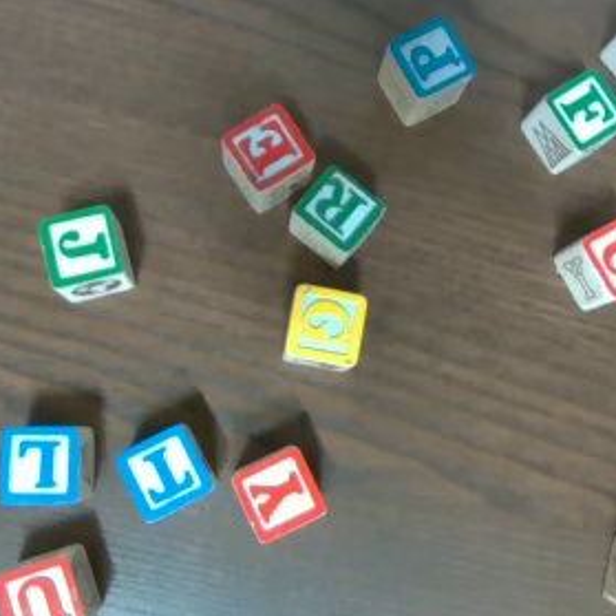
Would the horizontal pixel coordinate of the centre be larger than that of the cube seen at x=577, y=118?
no
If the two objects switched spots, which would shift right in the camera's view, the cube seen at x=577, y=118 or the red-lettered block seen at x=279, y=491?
the red-lettered block
